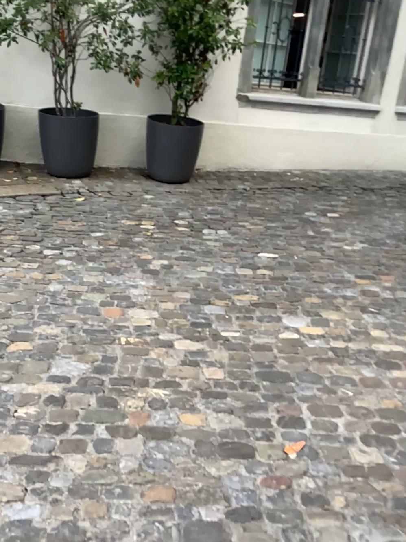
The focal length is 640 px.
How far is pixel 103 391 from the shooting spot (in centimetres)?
244

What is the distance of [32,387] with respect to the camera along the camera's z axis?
2.41 m

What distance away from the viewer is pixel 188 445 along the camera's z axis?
216 centimetres

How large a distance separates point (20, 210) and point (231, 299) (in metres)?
2.06

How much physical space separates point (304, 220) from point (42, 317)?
2.63 m

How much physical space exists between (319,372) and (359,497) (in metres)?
0.80

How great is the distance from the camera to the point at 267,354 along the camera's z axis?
285 centimetres

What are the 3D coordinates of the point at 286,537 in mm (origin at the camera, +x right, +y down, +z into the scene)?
(233, 745, 1784)

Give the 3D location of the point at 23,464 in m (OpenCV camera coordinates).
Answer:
(-0.56, 0.61, 1.98)

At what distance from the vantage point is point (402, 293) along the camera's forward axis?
372 cm

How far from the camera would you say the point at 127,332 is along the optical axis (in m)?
2.92

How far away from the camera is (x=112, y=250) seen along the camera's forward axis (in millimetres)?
3990

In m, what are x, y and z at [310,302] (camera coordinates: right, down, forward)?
(0.58, 0.17, 3.46)

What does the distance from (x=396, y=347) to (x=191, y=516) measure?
1.55m

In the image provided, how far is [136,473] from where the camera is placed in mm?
1991

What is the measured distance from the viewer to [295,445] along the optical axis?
221cm
